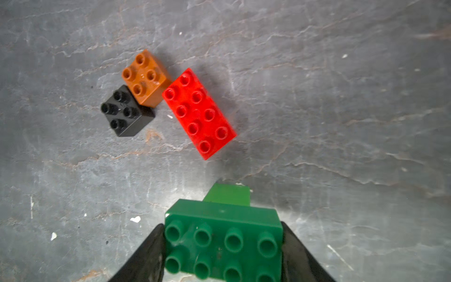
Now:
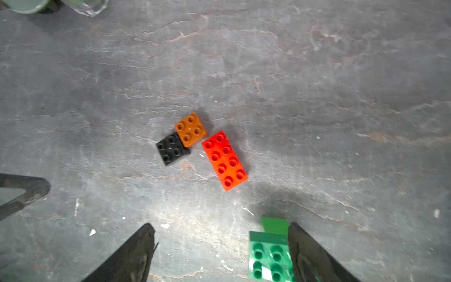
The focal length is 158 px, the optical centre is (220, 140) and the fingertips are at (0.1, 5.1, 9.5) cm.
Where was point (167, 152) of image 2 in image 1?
[116, 116]
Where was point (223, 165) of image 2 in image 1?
[195, 120]
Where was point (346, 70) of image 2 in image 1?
out of view
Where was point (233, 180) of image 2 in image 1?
[213, 141]
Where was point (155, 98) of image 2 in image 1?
[101, 48]
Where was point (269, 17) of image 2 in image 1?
out of view
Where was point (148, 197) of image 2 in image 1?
[110, 185]
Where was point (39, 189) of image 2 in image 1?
out of view
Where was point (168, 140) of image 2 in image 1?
[113, 97]
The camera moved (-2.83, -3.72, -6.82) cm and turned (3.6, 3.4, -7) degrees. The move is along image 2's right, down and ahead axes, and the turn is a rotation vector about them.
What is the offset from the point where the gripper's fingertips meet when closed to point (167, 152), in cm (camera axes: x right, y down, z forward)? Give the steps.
In image 1: (116, 116)
Lens distortion: small
With the camera's turn undone = (116, 116) rotated by (-3.6, -3.4, 7) degrees = (106, 112)
Parallax in x = 106 − 167 = -61 px
Pixels from centre = 106 − 220 = -114 px
Depth = (focal length × move right − pixels from centre × move ahead) ÷ parallax = (158 × (-2.83) − (-114) × (-6.82)) ÷ (-61) = (-447.14 − 777.48) ÷ (-61) = -1224.62 ÷ (-61) = 20.1 cm
Right of the camera = (x − centre x) × depth ÷ focal length = (167 − 220) × 20.1 ÷ 158 = -6.7 cm
Down from the camera = (y − centre y) × depth ÷ focal length = (152 − 140) × 20.1 ÷ 158 = 1.5 cm
From the fingertips = (right, down, depth) − fingertips = (-6.7, 1.5, 20.1) − (0.1, 5.1, 9.5) = (-6.8, -3.6, 10.6) cm
Would closing now pinch that exact spot? no
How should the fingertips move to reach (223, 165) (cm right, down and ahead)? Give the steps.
In image 1: (195, 120)
Lens distortion: small, but non-square pixels can throw off triangulation
Depth by eye ≈ 19.1 cm
Right of the camera ≈ 0.3 cm
Down from the camera ≈ 2.8 cm
From the fingertips = (right, down, depth) − fingertips = (0.3, 2.8, 19.1) − (0.1, 5.1, 9.5) = (0.2, -2.3, 9.6) cm
Would closing now pinch that exact spot? no
